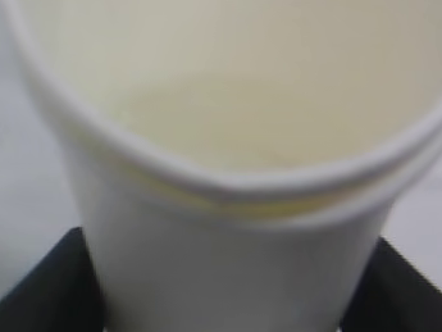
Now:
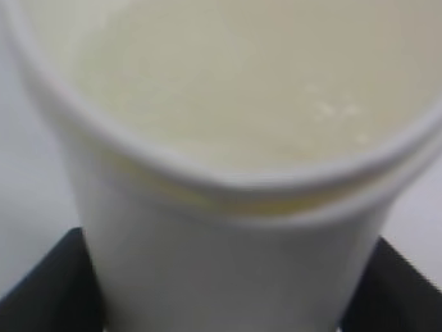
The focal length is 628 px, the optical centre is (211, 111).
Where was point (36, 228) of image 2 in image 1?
out of view
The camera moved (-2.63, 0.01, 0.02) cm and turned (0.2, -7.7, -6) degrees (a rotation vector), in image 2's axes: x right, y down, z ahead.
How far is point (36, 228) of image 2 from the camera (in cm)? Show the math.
In image 1: out of view, so can't triangulate
Depth: about 23.3 cm
